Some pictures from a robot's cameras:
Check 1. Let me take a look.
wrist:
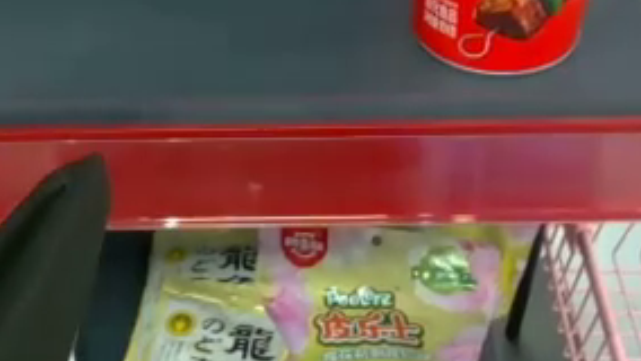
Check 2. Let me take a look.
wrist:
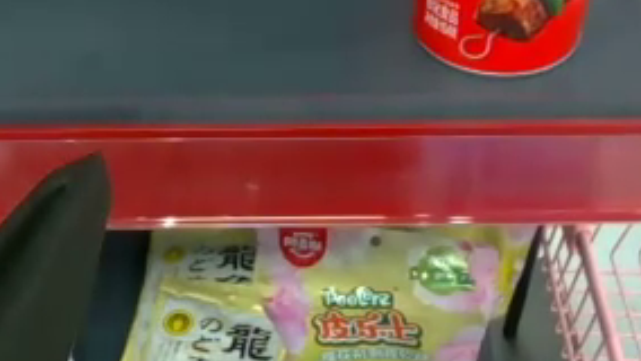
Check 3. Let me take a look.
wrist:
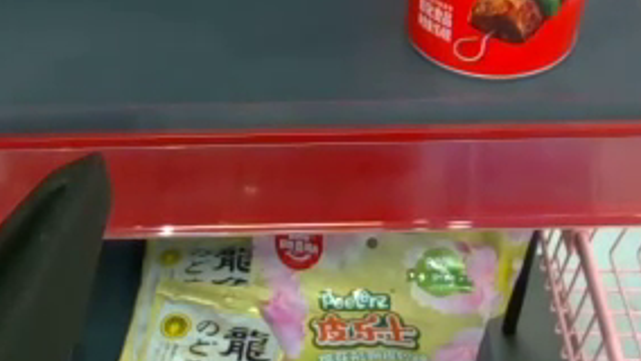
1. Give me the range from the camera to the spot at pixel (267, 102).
0.270 m
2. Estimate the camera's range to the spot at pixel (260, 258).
0.528 m
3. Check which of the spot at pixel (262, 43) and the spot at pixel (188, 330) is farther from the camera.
The spot at pixel (188, 330)
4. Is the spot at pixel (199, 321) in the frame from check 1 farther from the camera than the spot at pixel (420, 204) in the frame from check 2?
Yes
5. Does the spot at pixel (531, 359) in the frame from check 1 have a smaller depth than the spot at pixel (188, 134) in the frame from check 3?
No
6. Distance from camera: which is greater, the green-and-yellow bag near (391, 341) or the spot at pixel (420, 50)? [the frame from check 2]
The green-and-yellow bag near (391, 341)
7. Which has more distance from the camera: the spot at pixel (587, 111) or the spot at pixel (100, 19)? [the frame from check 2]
The spot at pixel (100, 19)
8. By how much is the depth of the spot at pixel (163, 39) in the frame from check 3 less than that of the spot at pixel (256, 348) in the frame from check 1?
0.347 m
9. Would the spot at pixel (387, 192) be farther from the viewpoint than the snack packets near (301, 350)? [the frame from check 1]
No
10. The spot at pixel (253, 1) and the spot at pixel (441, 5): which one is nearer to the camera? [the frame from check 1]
The spot at pixel (441, 5)
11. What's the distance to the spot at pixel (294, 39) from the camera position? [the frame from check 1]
0.300 m
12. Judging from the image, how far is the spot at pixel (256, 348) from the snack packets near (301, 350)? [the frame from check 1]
0.094 m
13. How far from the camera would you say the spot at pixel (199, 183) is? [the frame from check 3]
0.275 m
